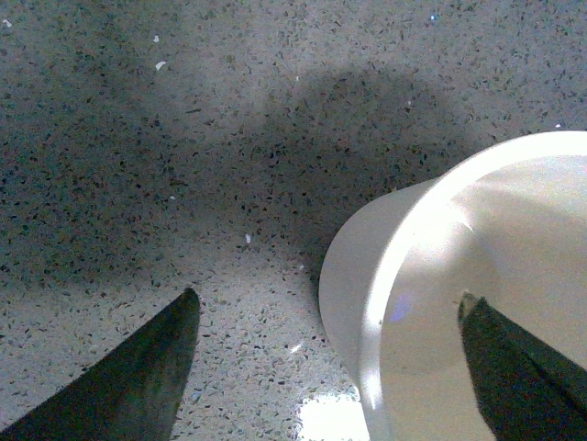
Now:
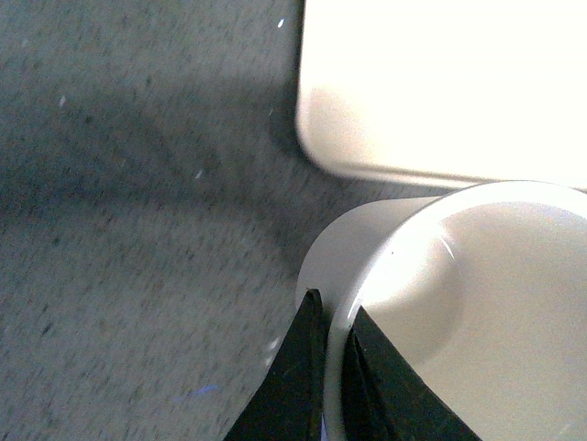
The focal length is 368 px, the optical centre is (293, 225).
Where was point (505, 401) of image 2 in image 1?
out of view
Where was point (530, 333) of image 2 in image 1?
out of view
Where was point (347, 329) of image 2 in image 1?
on the gripper
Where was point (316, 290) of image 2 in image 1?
on the gripper
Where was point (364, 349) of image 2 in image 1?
on the gripper
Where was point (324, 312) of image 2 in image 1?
on the gripper
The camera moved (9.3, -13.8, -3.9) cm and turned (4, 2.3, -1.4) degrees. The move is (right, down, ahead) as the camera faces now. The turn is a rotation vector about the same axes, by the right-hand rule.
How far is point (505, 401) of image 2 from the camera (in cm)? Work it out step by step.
Same point in image 1: out of view, so can't triangulate
Estimated depth ≈ 13.1 cm
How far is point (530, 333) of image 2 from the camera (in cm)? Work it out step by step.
Same point in image 1: out of view, so can't triangulate
Estimated depth ≈ 13.4 cm
